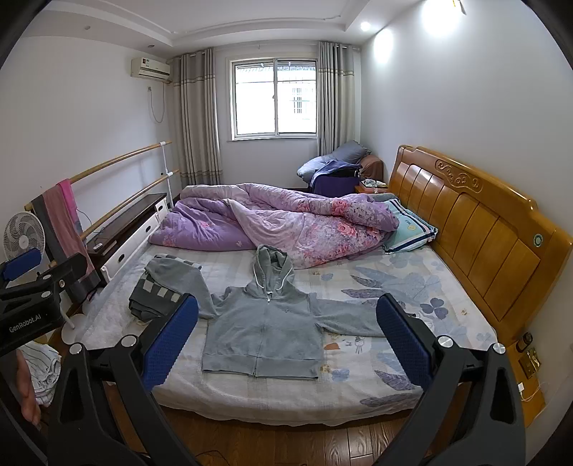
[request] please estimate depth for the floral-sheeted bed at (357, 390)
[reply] 22.8 in
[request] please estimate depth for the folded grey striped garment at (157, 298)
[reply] 32.3 in
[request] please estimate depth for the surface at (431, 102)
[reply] 49.0 in
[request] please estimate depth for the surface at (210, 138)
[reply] 128.0 in
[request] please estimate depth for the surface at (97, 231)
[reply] 67.5 in
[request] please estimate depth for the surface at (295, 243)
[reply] 49.8 in
